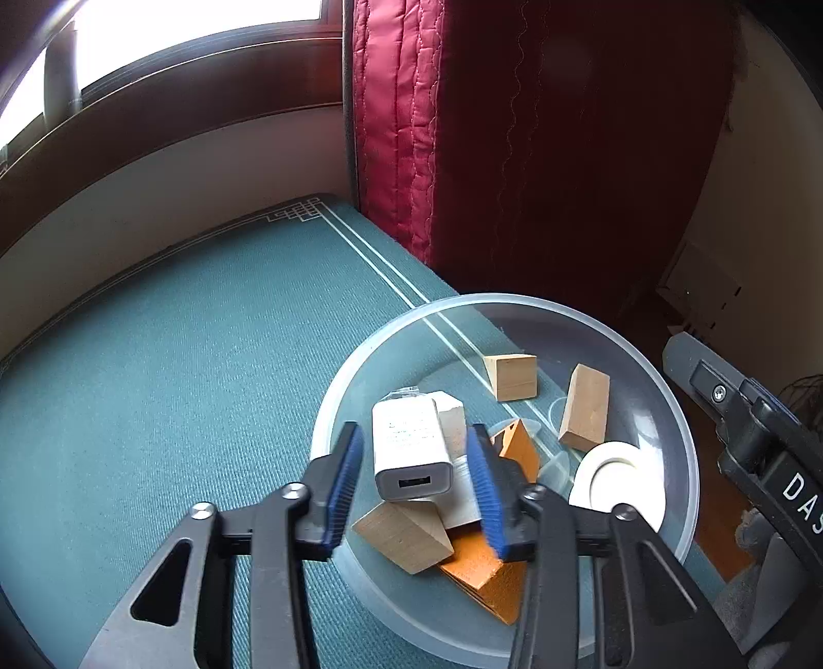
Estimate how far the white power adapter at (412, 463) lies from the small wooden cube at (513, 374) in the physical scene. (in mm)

Approximately 115 millimeters

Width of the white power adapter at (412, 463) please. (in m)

Approximately 0.025 meters

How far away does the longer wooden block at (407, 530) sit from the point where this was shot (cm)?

Approximately 11.3 centimeters

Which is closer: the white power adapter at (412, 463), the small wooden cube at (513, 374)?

The white power adapter

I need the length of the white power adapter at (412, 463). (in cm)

Approximately 3.9 centimeters

